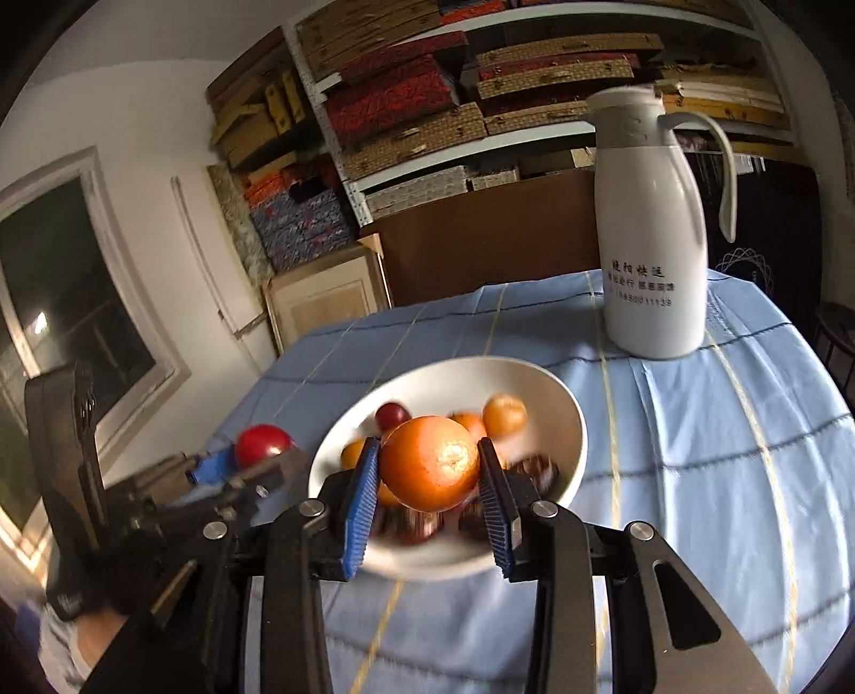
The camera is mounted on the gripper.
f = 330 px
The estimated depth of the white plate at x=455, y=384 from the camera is 37.5 centimeters.
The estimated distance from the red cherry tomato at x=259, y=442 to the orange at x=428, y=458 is 12.0 centimeters.
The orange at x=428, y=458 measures 3.4 centimeters across.
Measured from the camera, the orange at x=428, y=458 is 10.4 centimeters away.
